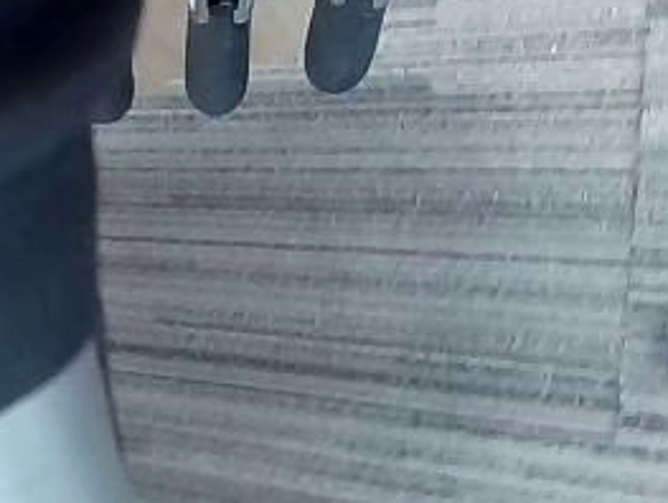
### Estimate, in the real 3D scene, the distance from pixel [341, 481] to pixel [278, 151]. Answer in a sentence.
From pixel [341, 481] to pixel [278, 151] it is 25.2 cm.

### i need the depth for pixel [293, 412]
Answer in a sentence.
The distance from the camera to pixel [293, 412] is 58.7 cm.

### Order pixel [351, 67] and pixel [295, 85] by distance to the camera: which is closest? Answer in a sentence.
Depth-wise, of pixel [351, 67] and pixel [295, 85], the nearer is pixel [351, 67].

